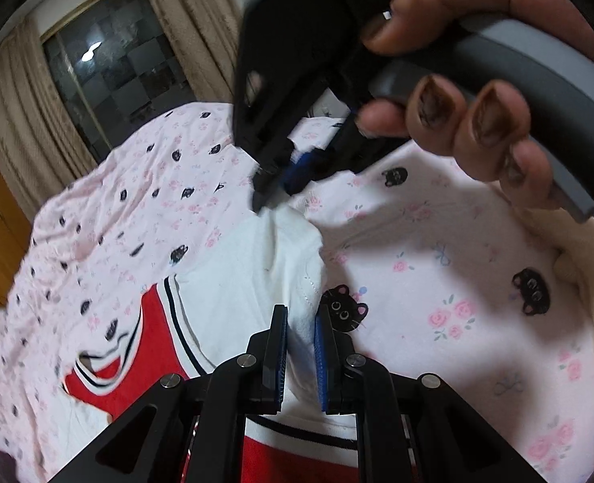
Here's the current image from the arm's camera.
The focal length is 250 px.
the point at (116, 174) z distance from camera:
0.550 m
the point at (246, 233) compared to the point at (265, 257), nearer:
the point at (265, 257)
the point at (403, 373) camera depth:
0.107 m
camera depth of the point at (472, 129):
0.052 m
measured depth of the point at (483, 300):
0.111 m
